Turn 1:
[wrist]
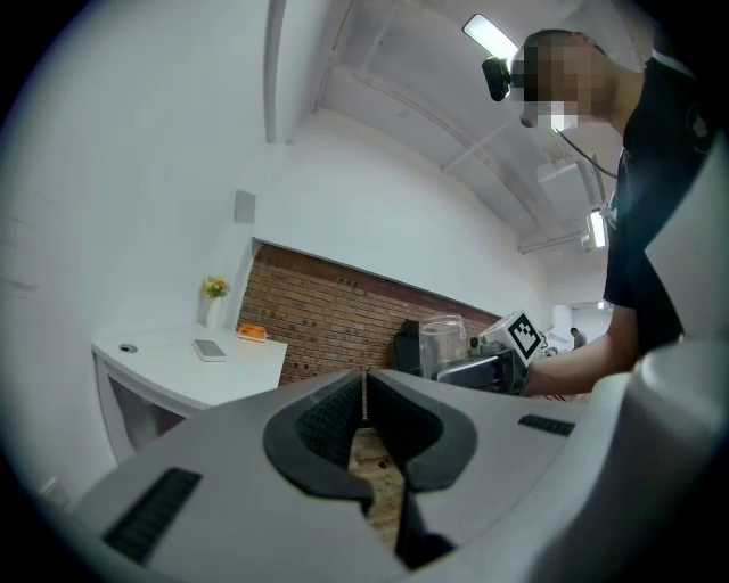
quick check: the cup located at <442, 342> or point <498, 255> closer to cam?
cup located at <442, 342>

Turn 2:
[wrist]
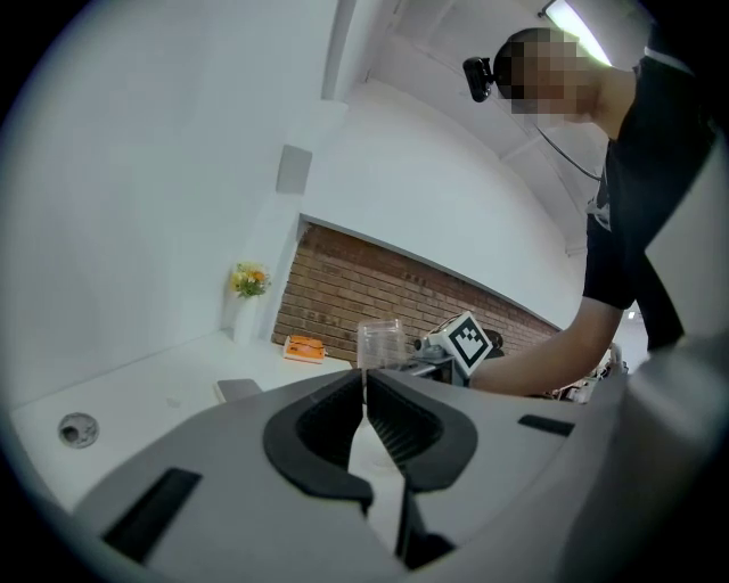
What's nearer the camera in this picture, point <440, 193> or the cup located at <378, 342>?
cup located at <378, 342>

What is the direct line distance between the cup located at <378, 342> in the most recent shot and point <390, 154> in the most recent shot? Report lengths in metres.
1.21

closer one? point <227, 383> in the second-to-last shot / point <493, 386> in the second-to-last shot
point <493, 386> in the second-to-last shot

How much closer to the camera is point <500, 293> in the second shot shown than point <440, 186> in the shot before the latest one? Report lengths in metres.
0.57

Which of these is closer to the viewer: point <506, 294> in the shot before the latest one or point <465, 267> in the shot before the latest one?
point <465, 267> in the shot before the latest one

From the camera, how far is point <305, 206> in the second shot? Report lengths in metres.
0.80

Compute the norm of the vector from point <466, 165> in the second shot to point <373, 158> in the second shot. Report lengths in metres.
0.88

